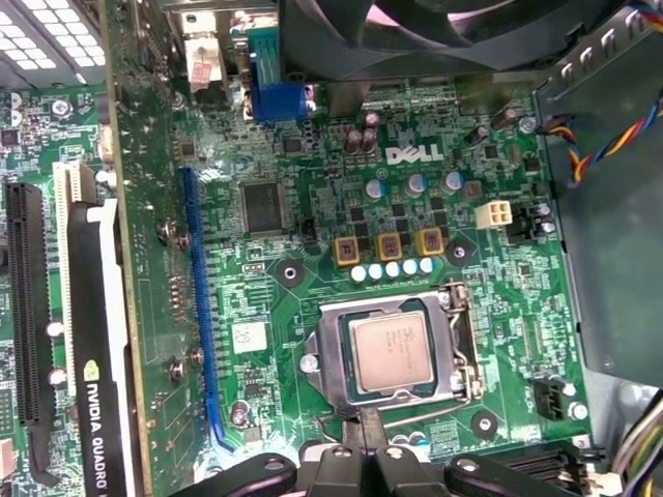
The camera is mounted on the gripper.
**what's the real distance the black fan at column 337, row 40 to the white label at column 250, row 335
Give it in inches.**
4 inches

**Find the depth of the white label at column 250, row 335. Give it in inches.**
7 inches

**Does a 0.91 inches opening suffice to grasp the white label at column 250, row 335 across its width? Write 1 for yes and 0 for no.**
1

